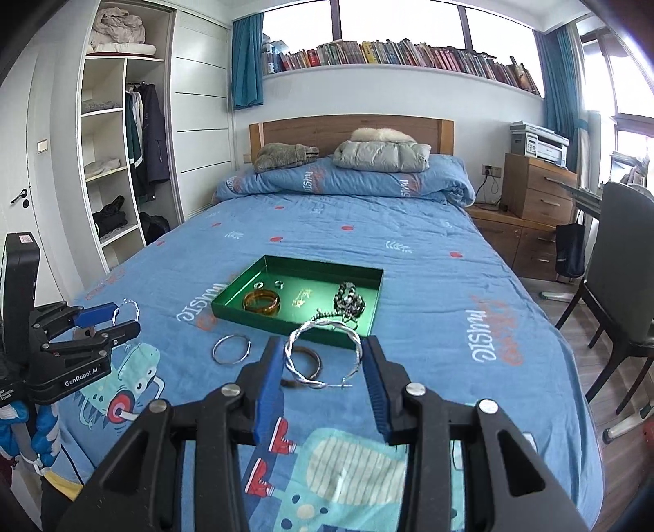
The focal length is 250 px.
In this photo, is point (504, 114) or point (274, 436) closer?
point (274, 436)

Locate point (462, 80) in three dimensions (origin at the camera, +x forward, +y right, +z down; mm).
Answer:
(1210, 1020, -1430)

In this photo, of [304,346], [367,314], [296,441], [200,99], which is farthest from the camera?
[200,99]

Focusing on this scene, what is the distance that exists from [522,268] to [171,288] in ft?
6.581

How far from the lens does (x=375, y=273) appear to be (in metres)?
0.549

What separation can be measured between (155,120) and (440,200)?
1831mm

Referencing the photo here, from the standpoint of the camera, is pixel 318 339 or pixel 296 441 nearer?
pixel 296 441

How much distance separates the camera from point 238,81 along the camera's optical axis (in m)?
1.508

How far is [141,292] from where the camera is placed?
21.83 inches

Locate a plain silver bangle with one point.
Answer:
(231, 349)

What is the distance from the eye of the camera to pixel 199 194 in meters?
1.639

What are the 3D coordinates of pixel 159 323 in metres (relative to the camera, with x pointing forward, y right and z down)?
(0.446, -0.352, 0.103)

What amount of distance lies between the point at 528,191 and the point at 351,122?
132.5 cm

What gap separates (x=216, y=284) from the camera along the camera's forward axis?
0.574m

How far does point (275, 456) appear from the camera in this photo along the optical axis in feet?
0.778

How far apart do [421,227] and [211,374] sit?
0.861 m

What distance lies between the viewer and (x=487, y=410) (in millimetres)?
61

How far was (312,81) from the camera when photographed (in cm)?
150.8
